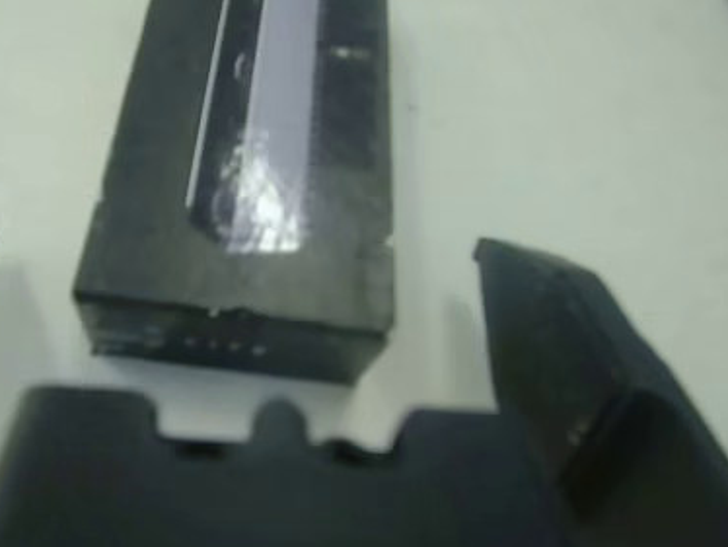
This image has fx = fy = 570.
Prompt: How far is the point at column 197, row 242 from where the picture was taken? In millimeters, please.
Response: It's 94 mm away.

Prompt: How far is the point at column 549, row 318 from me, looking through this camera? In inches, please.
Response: Approximately 3.7 in.

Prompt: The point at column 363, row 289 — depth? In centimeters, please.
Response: 9.8 cm or so.

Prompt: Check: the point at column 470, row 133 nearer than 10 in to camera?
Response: yes

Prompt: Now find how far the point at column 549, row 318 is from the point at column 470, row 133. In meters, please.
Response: My estimate is 0.076 m.

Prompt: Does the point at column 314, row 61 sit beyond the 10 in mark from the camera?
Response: no

